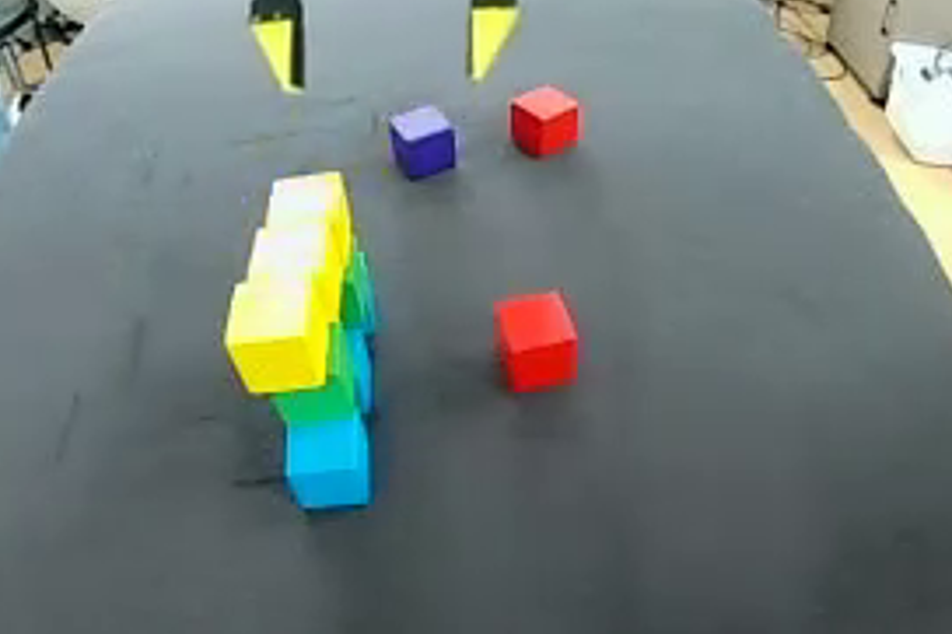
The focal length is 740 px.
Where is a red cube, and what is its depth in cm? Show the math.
Position in the image: (537, 331)
Opposite edges: (531, 297), (546, 387)
Apparent size = √((546 − 531)² + (387 − 297)²) = 91 px
True size ≈ 4.1 cm
Distance from the camera = focal length × true size / apparent size = 740 × 4.1 / 91 = 33.3 cm
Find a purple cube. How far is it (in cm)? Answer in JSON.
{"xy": [428, 145], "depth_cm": 41.7}
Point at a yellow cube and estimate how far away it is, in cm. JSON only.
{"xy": [278, 338], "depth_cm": 25.0}
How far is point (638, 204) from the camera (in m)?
0.420
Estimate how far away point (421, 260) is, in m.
0.393
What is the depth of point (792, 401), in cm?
34.1
